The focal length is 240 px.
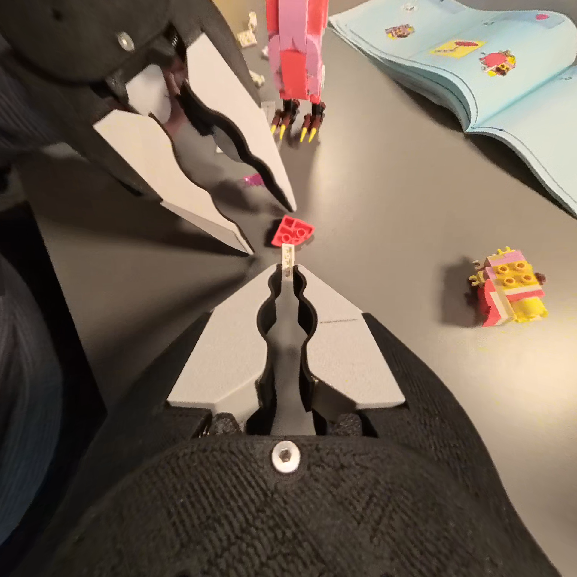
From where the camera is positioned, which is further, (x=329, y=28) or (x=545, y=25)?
(x=329, y=28)

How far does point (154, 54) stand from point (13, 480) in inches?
11.80

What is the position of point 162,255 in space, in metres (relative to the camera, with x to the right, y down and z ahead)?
(-0.094, -0.024, 0.180)

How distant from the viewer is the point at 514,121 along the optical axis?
0.620ft

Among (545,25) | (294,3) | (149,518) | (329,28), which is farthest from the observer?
(329,28)

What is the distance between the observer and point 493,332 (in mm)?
151

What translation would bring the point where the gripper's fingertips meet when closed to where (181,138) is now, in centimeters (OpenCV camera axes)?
(-9.5, -12.0, 6.2)

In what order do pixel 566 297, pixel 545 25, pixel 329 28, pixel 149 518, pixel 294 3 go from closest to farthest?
pixel 149 518 < pixel 294 3 < pixel 566 297 < pixel 545 25 < pixel 329 28

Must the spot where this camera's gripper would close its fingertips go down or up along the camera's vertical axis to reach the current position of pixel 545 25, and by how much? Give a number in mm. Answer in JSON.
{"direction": "up", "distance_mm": 206}

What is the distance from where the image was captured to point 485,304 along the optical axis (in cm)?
14.4

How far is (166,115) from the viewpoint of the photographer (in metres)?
0.15

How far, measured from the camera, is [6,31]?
0.09m

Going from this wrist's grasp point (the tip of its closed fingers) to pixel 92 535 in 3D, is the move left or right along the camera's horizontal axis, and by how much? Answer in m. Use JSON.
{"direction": "left", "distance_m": 0.032}

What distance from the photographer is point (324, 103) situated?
221 millimetres

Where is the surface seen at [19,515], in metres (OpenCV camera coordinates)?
(-0.211, 0.179, 0.190)

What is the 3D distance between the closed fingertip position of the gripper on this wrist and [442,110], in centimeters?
20.4

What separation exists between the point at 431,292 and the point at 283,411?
122 mm

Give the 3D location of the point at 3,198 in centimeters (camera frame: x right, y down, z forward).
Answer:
(-34.0, -10.8, 28.9)

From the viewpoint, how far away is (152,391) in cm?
6.7

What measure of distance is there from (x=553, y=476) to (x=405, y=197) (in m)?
0.18

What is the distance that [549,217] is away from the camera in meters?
0.17

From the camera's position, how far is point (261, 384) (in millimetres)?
70

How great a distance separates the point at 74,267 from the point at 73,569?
199 mm

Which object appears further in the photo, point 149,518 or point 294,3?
point 294,3

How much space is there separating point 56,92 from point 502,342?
26.4cm

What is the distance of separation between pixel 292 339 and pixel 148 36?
16.7 centimetres

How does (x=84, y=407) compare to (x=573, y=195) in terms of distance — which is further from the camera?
(x=84, y=407)
